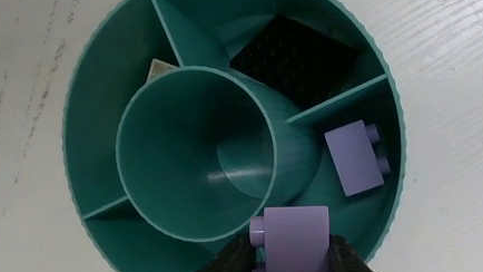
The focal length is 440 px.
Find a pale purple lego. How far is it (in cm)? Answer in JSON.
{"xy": [360, 170], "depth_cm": 20.3}
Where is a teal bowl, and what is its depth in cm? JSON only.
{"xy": [178, 155], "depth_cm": 20.6}
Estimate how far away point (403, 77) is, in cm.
24.9
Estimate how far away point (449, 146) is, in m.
0.250
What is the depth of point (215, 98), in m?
0.210
